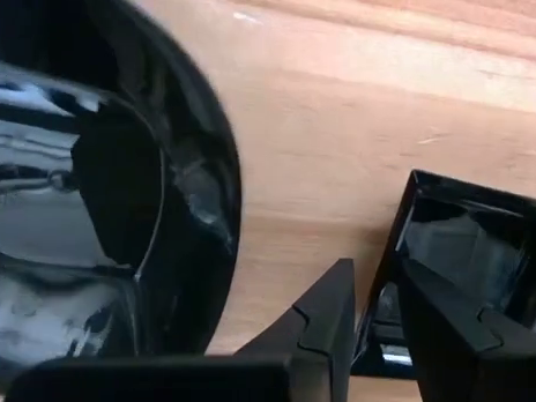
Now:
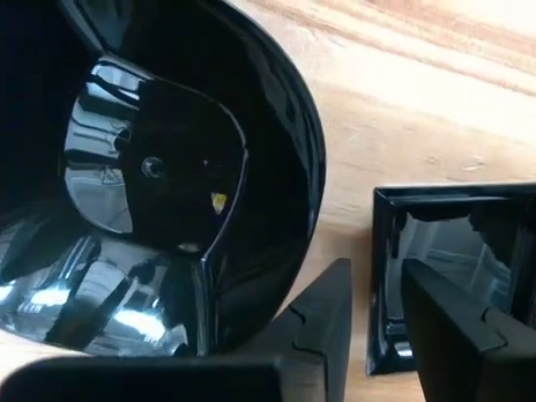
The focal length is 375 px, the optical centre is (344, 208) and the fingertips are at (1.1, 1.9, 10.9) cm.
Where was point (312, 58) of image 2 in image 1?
[222, 33]
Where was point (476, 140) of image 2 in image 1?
[429, 109]
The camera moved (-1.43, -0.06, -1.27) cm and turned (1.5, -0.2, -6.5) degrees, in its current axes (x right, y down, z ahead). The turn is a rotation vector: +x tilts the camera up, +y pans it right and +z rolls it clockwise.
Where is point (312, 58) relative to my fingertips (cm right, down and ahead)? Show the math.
In image 1: (222, 33)
Lens distortion: small
Corrected for the turn = (222, 33) rotated by (-1.5, 0.2, 6.5) degrees = (245, 33)
Disparity in x = 245 - 312 = -67 px
Pixels from centre = 245 - 344 = -99 px
Depth = (focal length * move right - pixels from centre * move ahead) / disparity = (375 * (-1.43) - (-99) * (-1.27)) / (-67) = (-536.25 - 125.73) / (-67) = -661.98 / (-67) = 9.9 cm
Right of the camera = (x - centre x) * depth / focal length = (312 - 344) * 9.9 / 375 = -0.8 cm
Down from the camera = (y - centre y) * depth / focal length = (58 - 208) * 9.9 / 375 = -4.0 cm
From the fingertips = (right, down, depth) - fingertips = (-0.8, -4.0, 9.9) - (1.1, 1.9, 10.9) = (-1.9, -5.9, -1.0) cm
Between the fingers? no
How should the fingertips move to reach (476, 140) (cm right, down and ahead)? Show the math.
In image 1: (429, 109)
Lens distortion: small
Corrected for the turn = (429, 109) rotated by (-1.5, 0.2, 6.5) degrees = (440, 130)
Disparity in x = 440 - 476 = -36 px
Pixels from centre = 440 - 344 = 96 px
Depth = (focal length * move right - pixels from centre * move ahead) / disparity = (375 * (-1.43) - 96 * (-1.27)) / (-36) = (-536.25 - (-121.92)) / (-36) = -414.33 / (-36) = 11.5 cm
Right of the camera = (x - centre x) * depth / focal length = (476 - 344) * 11.5 / 375 = 4.0 cm
Down from the camera = (y - centre y) * depth / focal length = (140 - 208) * 11.5 / 375 = -2.1 cm
From the fingertips = (right, down, depth) - fingertips = (4.0, -2.1, 11.5) - (1.1, 1.9, 10.9) = (2.9, -4.0, 0.6) cm
Between the fingers? no
